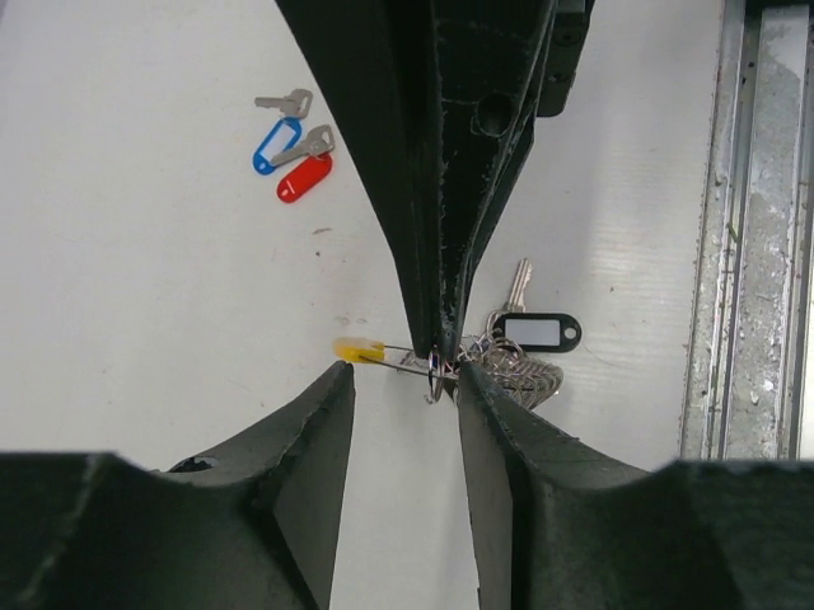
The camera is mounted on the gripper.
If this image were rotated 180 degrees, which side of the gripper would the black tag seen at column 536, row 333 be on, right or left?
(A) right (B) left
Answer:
B
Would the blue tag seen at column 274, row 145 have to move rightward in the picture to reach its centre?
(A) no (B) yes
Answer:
B
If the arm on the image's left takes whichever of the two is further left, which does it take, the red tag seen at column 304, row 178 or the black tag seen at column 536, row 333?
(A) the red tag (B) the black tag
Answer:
A
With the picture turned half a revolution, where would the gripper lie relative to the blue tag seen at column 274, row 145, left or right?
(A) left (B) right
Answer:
A
